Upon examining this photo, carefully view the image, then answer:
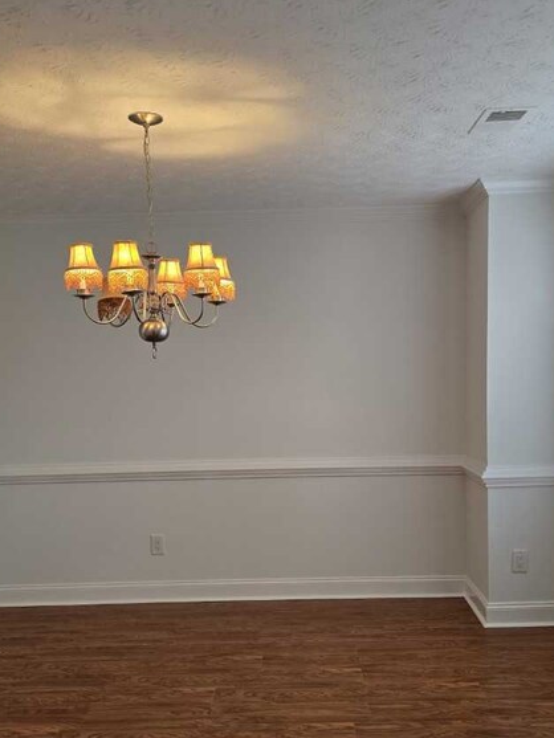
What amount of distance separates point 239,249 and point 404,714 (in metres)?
2.95

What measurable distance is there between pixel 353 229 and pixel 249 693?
288 centimetres

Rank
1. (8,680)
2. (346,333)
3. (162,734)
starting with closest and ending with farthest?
(162,734) < (8,680) < (346,333)

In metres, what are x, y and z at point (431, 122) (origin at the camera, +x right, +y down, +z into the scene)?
(0.66, -1.04, 2.89)

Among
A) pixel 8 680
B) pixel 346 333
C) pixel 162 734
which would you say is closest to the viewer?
pixel 162 734

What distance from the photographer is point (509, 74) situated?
96.3 inches

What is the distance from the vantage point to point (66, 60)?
230 centimetres

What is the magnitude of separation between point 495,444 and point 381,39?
7.81 ft

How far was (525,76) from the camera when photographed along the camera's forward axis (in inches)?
96.7

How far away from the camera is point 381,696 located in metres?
2.91

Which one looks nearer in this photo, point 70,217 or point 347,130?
point 347,130

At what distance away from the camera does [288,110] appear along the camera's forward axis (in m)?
2.73

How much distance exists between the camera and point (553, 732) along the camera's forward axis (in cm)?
256

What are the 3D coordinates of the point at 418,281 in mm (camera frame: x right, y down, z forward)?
(927, -562, 4320)

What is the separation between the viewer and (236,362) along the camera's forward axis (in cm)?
437

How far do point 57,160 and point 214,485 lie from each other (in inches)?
85.4

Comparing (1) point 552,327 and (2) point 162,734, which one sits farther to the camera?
(1) point 552,327

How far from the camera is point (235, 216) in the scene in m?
4.36

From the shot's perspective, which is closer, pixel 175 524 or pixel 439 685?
pixel 439 685

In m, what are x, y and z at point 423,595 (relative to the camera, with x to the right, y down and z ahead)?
(0.99, 1.54, 4.25)

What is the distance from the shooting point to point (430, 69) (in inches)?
94.3

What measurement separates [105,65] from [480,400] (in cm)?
269

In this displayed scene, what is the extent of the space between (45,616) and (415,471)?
260 centimetres
